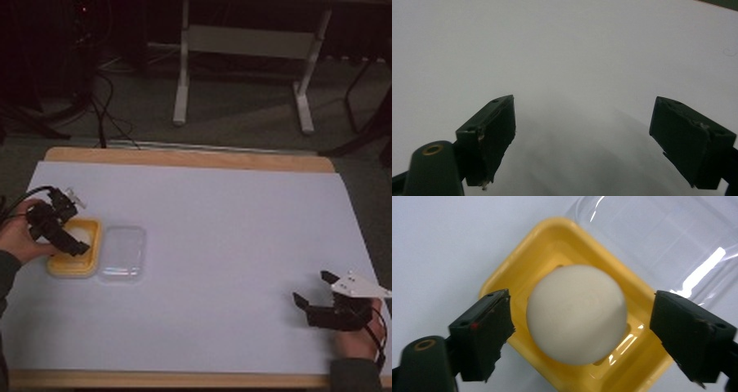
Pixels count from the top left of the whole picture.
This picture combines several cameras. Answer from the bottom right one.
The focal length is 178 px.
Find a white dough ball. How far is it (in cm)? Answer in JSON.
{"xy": [576, 313], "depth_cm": 10.1}
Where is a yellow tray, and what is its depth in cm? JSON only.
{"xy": [555, 241], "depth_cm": 14.7}
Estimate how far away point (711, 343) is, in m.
0.060
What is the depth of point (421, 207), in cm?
17.4
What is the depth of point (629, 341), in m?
0.142
